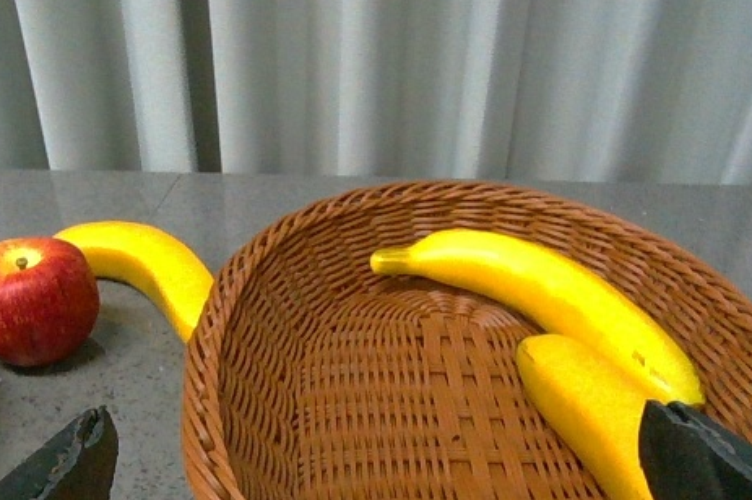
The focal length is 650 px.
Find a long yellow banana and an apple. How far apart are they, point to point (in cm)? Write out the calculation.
Long yellow banana: pixel (138, 255), depth ≈ 41.2 cm
Apple: pixel (31, 301), depth ≈ 33.6 cm
Offset in the image plane ≈ 4.5 cm
Depth offset = 41.2 - 33.6 = 7.6 cm
Distance = √(offset in the image plane² + depth offset²) = √(4.5² + 7.6²) = 8.8 cm
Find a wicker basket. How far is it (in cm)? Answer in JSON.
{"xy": [380, 482], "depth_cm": 27.7}
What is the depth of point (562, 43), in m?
0.592
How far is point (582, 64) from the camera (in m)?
0.598
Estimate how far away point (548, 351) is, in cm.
30.5
